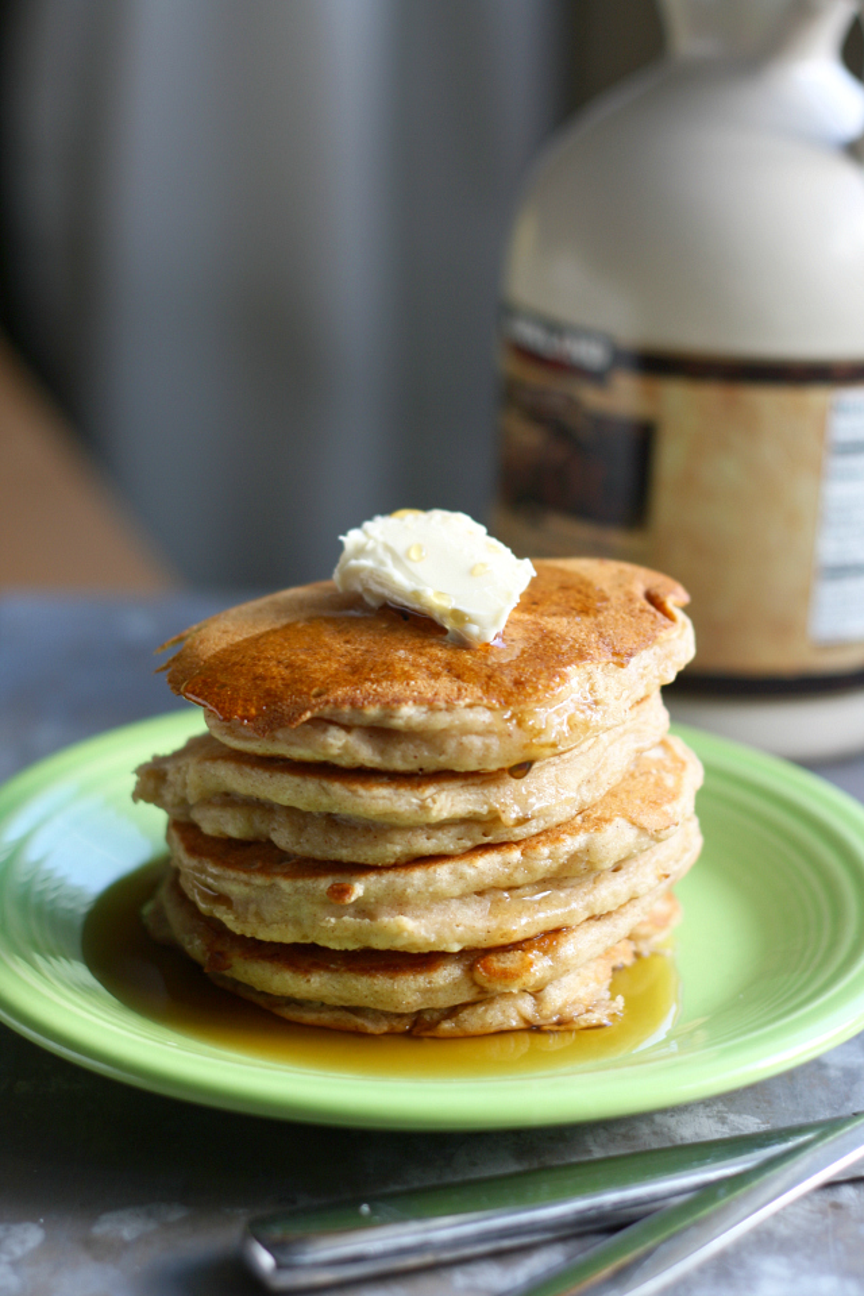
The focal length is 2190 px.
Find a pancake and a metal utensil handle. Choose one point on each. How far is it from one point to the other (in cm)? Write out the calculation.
Pancake: pixel (396, 965), depth ≈ 45.3 cm
Metal utensil handle: pixel (494, 1230), depth ≈ 40.4 cm
Difference in the image plane ≈ 4.6 cm
Depth difference = 45.3 - 40.4 = 4.9 cm
Straight-line distance = √(difference in the image plane² + depth difference²) = √(4.6² + 4.9²) = 6.7 cm
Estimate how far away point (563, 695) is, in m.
0.44
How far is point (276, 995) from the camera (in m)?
0.46
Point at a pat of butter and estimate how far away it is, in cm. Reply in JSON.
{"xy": [435, 571], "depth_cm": 46.8}
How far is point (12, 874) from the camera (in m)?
0.50
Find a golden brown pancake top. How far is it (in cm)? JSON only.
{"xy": [417, 652], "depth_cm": 45.3}
